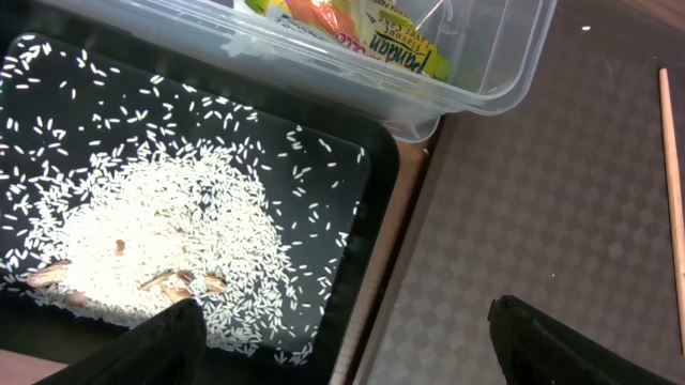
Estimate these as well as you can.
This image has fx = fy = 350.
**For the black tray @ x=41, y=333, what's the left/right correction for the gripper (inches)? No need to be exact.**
Left by 8in

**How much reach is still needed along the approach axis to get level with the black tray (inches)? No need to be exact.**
3in

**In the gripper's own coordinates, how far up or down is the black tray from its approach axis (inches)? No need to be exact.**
Down by 4in

